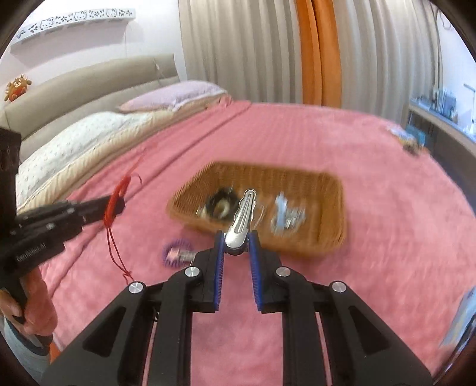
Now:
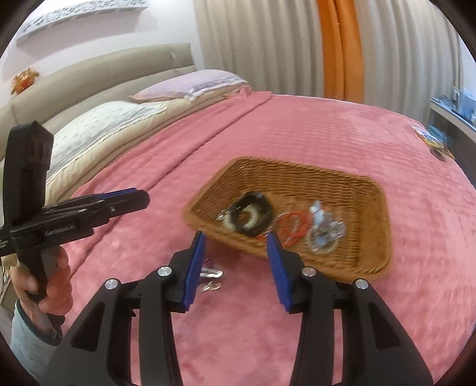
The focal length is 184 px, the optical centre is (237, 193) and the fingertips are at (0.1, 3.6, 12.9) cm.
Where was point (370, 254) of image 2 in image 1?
[327, 236]
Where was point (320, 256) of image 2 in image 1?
[282, 238]
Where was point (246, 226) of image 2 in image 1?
[220, 216]
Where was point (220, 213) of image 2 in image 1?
[198, 208]
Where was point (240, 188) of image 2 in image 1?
[215, 187]
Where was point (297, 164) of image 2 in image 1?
[265, 164]
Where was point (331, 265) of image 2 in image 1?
[291, 245]
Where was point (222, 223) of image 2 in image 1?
[201, 215]
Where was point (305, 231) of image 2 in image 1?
[270, 218]
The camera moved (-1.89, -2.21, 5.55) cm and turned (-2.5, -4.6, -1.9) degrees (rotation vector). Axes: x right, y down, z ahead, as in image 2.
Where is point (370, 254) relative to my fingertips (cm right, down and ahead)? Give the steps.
Same point in image 1: (327, 236)
Lens distortion: too large to triangulate
Depth ≈ 18.5 cm
Right of the camera ≈ 17.5 cm
Down from the camera ≈ 8.1 cm
Offset = (right, down, depth) − fingertips = (17.5, 8.1, 18.5) − (0.1, 3.6, 12.9) = (17.4, 4.5, 5.6) cm
Between the fingers? no
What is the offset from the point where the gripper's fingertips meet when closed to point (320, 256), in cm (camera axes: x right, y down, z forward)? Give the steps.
Same point in image 1: (282, 238)
Lens distortion: too large to triangulate
Depth ≈ 22.1 cm
Right of the camera ≈ 11.3 cm
Down from the camera ≈ 8.5 cm
Offset = (right, down, depth) − fingertips = (11.3, 8.5, 22.1) − (0.1, 3.6, 12.9) = (11.2, 4.9, 9.2) cm
Between the fingers? no
